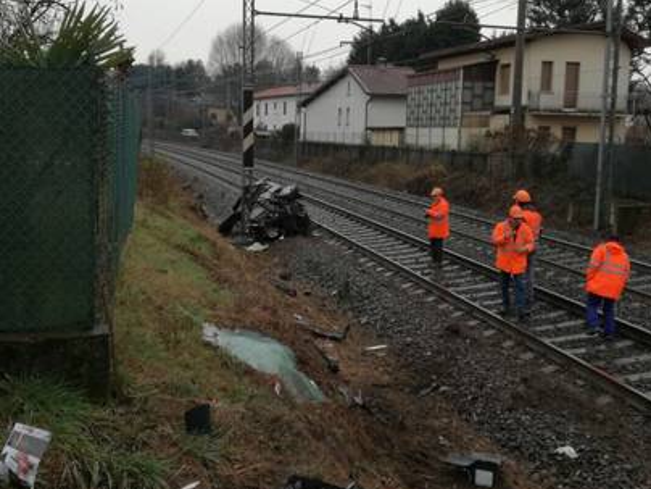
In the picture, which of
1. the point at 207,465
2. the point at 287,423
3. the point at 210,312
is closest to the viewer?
the point at 207,465

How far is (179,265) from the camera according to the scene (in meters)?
9.40

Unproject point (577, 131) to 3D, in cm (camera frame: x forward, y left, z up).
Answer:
(4214, -1463, 657)

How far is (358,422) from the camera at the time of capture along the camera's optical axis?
6230 millimetres

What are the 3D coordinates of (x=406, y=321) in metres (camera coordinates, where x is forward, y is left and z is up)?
(10.24, -1.14, -1.09)

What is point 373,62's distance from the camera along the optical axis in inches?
2585

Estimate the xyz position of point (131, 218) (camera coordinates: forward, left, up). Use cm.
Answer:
(1035, 283, 38)

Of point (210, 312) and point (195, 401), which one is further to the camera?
point (210, 312)

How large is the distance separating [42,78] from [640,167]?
19506 millimetres

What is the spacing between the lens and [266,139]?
60.8m

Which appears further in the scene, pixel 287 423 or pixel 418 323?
pixel 418 323

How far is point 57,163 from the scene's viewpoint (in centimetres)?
432

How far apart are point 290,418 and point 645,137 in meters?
41.8

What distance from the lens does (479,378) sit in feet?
26.5

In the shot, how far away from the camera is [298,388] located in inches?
247

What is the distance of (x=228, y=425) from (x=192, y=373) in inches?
31.3

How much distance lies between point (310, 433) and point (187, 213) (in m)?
12.8

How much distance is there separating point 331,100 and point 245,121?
147 feet

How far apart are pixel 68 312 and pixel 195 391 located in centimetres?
104

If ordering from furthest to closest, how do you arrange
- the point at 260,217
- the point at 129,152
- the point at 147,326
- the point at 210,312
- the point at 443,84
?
the point at 443,84
the point at 260,217
the point at 129,152
the point at 210,312
the point at 147,326

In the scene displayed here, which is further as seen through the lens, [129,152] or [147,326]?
[129,152]

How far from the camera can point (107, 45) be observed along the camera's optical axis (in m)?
4.56

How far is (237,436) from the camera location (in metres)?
4.51
